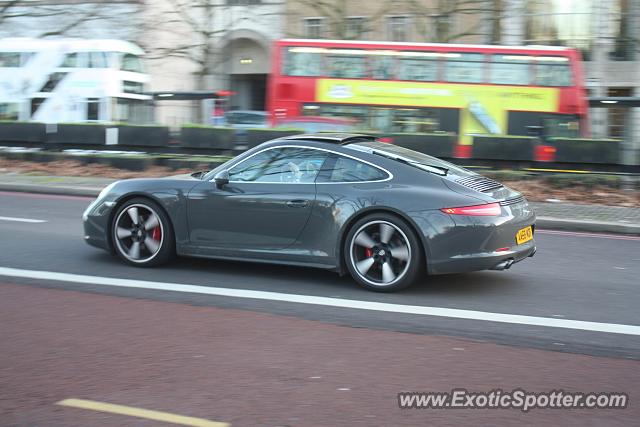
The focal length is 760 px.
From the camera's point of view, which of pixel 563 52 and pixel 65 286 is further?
pixel 563 52

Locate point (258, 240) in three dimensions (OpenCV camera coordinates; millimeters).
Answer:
(-541, 237, 6672)

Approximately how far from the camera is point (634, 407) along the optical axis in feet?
12.8

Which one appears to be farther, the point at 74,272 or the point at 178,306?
the point at 74,272

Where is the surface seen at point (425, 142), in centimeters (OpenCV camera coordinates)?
(212, -143, 1526)

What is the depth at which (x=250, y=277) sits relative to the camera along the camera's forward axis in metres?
6.84

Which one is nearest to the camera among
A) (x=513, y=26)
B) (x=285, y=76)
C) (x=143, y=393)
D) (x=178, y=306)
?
(x=143, y=393)

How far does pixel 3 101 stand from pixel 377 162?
26.9 meters

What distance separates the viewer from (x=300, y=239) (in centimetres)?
651

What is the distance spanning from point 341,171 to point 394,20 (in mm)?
27743

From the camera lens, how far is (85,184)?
1455 centimetres

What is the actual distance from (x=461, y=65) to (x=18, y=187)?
1095 cm

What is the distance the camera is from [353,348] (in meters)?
4.80

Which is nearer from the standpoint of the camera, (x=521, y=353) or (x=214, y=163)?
(x=521, y=353)

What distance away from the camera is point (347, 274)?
6855 mm

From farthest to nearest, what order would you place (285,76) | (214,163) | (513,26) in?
(513,26)
(285,76)
(214,163)

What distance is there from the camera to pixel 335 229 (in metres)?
6.35

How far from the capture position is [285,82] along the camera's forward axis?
20.1 meters

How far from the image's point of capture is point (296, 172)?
6.65 metres

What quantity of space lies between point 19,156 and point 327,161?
44.5 ft

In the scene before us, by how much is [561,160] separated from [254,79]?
25.2 m

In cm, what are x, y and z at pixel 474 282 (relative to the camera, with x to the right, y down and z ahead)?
(139, 62, 682)

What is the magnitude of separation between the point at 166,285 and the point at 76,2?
3465cm
